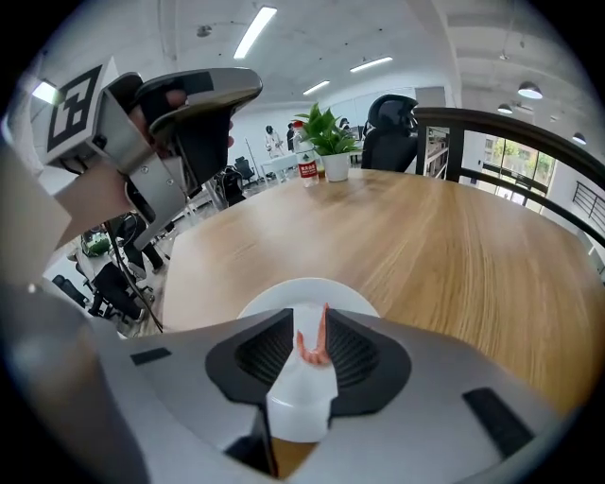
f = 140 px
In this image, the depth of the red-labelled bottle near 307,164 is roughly 0.47 meters.
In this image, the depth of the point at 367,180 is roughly 0.47 meters.
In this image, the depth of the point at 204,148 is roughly 0.11 meters.
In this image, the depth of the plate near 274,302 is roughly 0.16 meters.
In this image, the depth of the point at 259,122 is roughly 4.26 meters.
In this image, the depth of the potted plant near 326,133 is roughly 0.42 meters.
